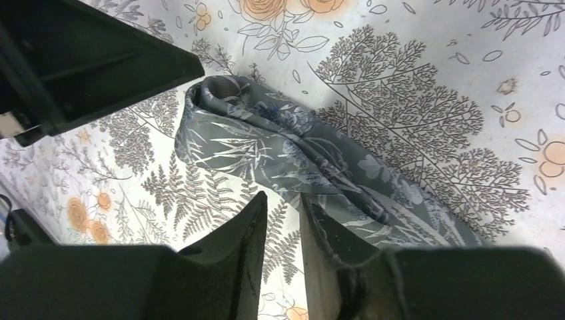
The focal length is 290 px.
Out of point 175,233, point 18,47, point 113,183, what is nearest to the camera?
point 18,47

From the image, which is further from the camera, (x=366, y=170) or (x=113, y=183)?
(x=113, y=183)

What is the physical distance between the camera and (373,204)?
15.9cm

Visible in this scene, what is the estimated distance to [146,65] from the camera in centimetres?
15.7

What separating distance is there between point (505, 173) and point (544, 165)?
0.015 meters

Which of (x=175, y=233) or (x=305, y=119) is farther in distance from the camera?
(x=175, y=233)

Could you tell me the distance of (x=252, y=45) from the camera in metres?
0.188

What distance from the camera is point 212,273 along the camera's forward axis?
0.146 feet

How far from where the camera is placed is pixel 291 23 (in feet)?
0.570

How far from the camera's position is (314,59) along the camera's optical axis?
171mm

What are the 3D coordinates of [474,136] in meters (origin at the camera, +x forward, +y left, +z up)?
(0.141, -0.094, 0.013)

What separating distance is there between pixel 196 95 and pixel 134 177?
0.472 feet

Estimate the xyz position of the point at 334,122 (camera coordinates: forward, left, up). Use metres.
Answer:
(0.171, -0.029, 0.024)

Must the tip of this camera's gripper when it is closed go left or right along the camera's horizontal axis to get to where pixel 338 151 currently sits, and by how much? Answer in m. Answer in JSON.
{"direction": "right", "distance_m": 0.031}

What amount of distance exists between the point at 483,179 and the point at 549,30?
70mm

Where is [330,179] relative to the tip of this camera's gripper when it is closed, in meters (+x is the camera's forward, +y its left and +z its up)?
(0.009, -0.026, 0.009)

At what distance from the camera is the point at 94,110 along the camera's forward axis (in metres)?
0.144

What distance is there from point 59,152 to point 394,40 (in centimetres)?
34.8

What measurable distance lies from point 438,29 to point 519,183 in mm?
84

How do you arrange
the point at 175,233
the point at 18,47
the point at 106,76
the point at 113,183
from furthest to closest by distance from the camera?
the point at 113,183, the point at 175,233, the point at 106,76, the point at 18,47

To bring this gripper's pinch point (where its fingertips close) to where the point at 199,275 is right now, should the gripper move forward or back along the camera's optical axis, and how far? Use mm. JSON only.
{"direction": "back", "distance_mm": 106}

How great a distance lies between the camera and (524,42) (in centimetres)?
12.8

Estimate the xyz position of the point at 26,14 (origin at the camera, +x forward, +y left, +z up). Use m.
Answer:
(0.128, 0.116, 0.067)

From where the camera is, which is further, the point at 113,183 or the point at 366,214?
the point at 113,183

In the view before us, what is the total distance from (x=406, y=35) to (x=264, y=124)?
0.087 m

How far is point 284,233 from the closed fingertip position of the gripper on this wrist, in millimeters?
57

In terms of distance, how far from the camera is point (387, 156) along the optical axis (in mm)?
161
